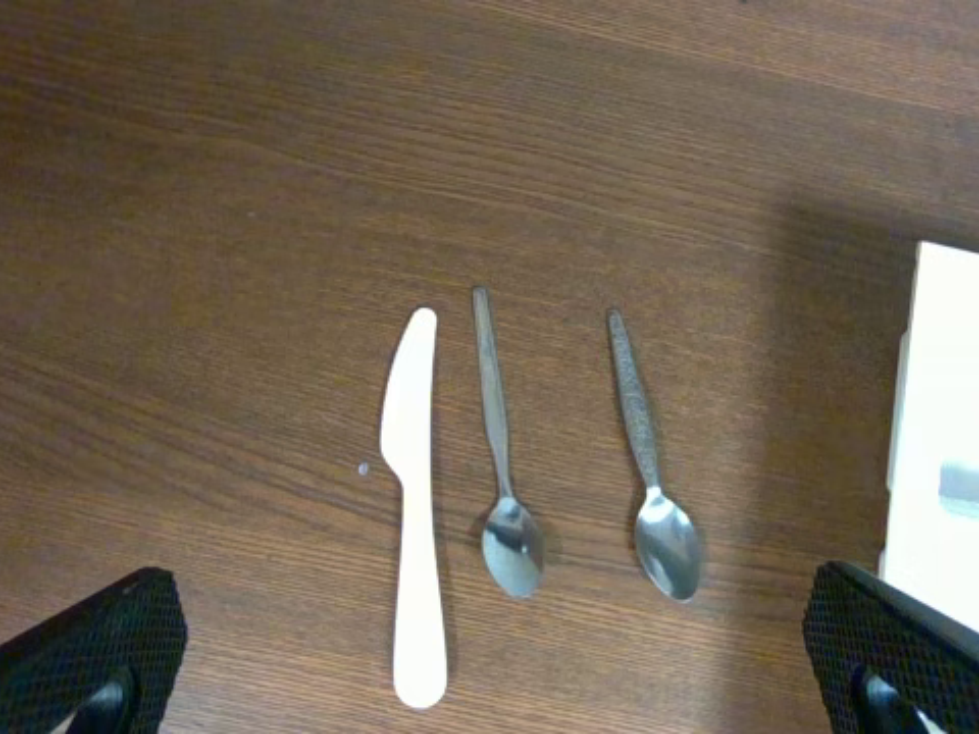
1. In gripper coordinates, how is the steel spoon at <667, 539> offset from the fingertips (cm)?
right: 7.6 centimetres; down: 12.8 centimetres; forward: 16.3 centimetres
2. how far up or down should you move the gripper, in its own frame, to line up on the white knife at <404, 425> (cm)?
down: 8.5 centimetres
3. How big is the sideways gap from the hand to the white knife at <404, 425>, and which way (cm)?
left: 4.3 centimetres
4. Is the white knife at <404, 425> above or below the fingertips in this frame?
above
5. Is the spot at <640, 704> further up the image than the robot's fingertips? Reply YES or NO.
NO
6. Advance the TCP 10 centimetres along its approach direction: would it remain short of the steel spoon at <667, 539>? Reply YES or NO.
YES
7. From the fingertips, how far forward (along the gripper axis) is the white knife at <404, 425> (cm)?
approximately 19.1 centimetres
